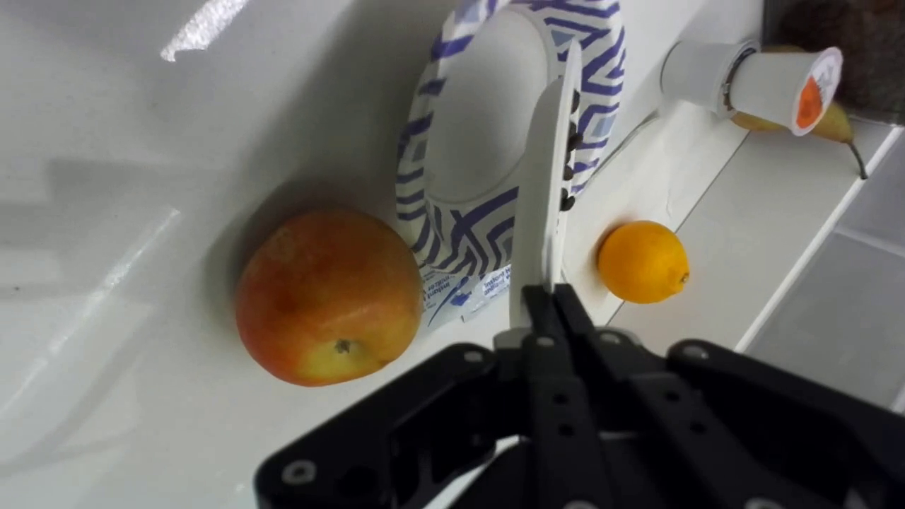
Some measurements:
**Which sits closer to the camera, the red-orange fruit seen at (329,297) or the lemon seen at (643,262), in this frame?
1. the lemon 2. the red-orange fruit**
2

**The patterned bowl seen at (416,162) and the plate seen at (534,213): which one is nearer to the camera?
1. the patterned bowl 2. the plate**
2

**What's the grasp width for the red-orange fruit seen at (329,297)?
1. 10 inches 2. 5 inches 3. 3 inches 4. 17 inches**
3

